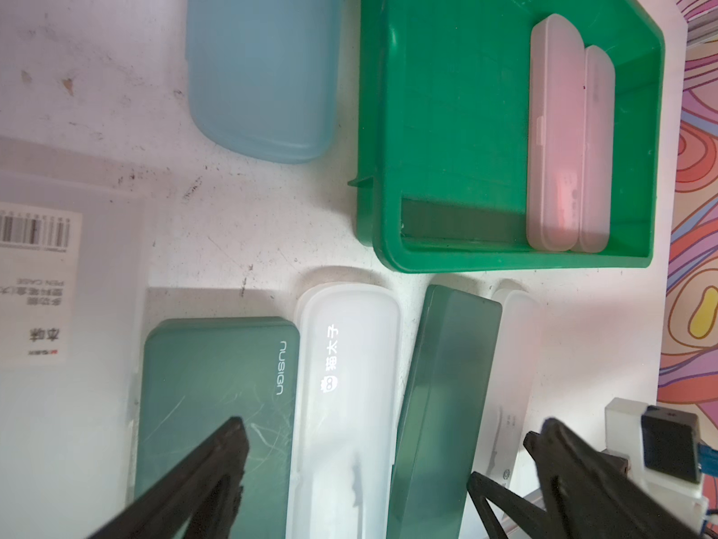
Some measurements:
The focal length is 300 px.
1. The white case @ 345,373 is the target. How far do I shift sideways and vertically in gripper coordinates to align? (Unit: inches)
Left 1.1 inches; down 2.2 inches
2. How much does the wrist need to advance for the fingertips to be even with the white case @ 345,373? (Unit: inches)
3.1 inches
